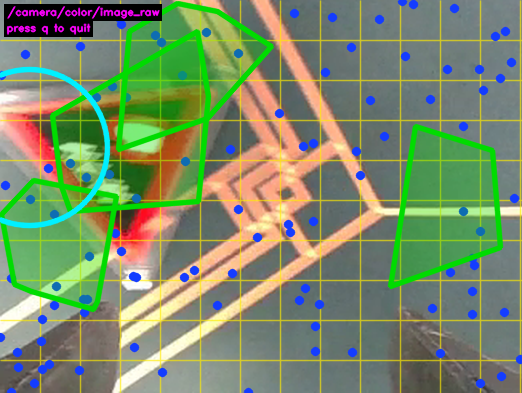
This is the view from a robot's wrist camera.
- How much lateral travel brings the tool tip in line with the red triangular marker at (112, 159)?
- 1.6 inches left
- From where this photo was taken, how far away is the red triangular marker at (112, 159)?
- 7.0 inches
